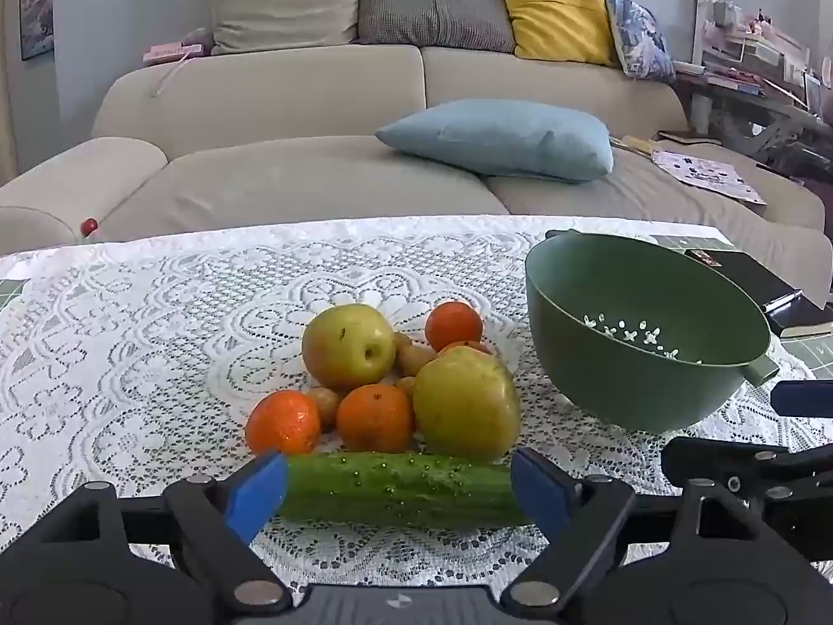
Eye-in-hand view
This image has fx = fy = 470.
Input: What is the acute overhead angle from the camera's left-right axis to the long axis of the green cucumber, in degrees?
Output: 1
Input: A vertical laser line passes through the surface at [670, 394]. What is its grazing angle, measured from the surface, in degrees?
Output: 12
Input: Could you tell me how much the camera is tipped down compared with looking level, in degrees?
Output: 31
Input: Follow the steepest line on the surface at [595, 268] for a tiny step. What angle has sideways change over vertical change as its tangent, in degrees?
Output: 20
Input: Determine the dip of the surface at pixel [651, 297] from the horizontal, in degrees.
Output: 75
